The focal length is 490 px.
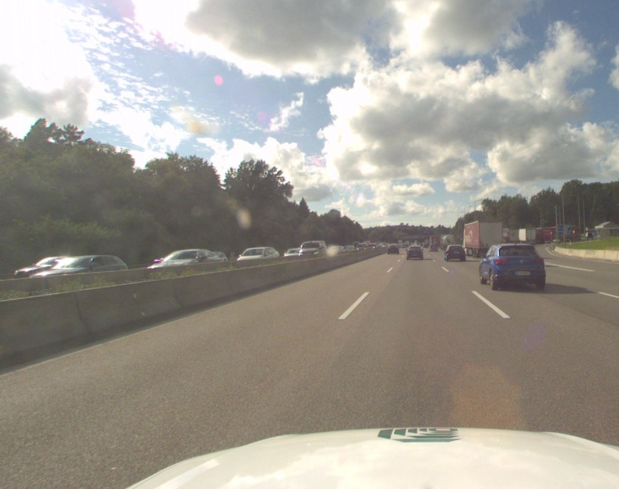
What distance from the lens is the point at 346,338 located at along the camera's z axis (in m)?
8.21

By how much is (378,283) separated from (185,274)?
803cm

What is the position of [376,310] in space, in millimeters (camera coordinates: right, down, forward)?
(1655, 1532, 11446)

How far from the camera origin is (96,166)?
7769 cm

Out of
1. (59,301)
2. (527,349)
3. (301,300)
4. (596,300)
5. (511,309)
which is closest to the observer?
(527,349)

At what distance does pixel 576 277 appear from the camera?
19480 millimetres

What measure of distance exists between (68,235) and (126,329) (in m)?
49.7

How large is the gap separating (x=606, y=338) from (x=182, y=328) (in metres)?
7.69

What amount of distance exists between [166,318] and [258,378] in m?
6.15

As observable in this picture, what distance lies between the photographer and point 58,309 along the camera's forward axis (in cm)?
932

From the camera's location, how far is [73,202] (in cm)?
7293

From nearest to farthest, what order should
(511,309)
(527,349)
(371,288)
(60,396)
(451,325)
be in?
(60,396), (527,349), (451,325), (511,309), (371,288)

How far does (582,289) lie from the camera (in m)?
14.1

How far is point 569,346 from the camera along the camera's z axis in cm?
651

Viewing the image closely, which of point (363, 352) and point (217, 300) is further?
point (217, 300)

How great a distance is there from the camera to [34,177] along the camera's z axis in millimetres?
63958

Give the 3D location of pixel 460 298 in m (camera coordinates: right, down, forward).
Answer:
(4.32, 1.53, 13.24)

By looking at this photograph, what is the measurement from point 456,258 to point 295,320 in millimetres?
33544

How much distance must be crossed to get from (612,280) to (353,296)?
1058 centimetres

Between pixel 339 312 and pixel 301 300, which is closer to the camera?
pixel 339 312

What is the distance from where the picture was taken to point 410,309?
1148 cm

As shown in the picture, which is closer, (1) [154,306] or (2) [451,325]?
(2) [451,325]

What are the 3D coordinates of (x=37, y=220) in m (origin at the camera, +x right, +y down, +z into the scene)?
(-29.00, -2.69, 61.85)
